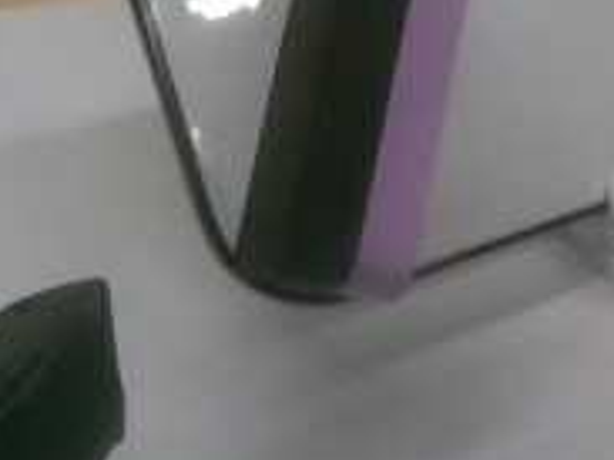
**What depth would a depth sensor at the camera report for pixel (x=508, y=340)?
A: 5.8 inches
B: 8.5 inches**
B

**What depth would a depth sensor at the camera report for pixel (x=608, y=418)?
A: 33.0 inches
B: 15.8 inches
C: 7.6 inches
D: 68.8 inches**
C

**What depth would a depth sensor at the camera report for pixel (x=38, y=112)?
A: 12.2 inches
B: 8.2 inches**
A

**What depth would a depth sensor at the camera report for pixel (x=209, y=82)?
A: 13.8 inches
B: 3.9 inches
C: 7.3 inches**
C

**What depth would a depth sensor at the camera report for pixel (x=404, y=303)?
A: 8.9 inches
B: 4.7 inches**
A

